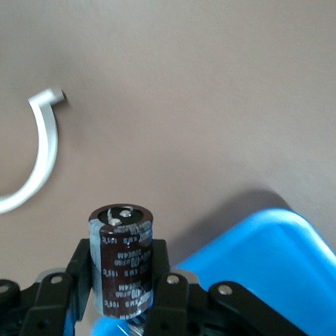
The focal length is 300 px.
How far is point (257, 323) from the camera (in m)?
0.09
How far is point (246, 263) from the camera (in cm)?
31.1
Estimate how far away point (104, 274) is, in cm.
13.0
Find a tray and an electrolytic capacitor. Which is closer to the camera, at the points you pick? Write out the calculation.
Tray: at (277, 262), depth ≈ 30.7 cm
Electrolytic capacitor: at (121, 236), depth ≈ 12.4 cm
Depths: 12.4 < 30.7
Answer: electrolytic capacitor
